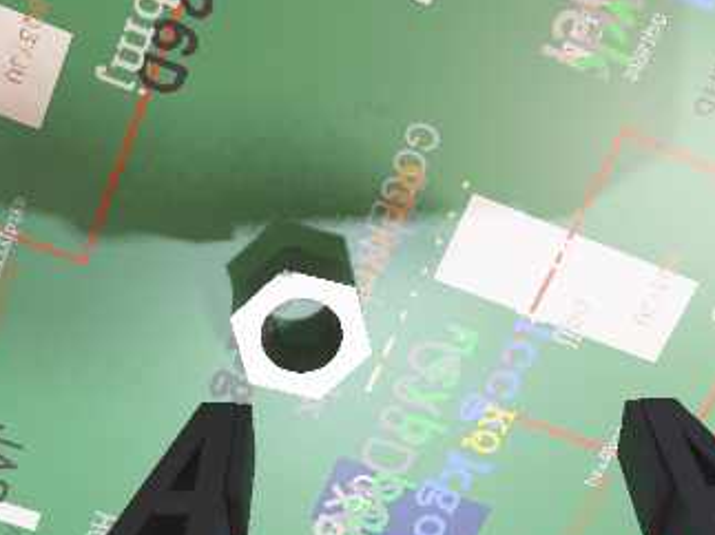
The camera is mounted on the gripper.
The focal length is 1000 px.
> Estimate the camera's range to the spot at (34, 215).
Options: 48 cm | 15 cm | 27 cm
15 cm
> does the book @ (144, 91) exceed 24 cm in distance from the camera
Options: Yes | No
No
> Measure the straight-line distance from the book @ (144, 91) to the nut @ (308, 359).
Options: 8 cm | 5 cm
5 cm
> Hey, which is nearer the camera, the spot at (647, 423) or the spot at (589, 259)?
Options: the spot at (589, 259) | the spot at (647, 423)
the spot at (647, 423)
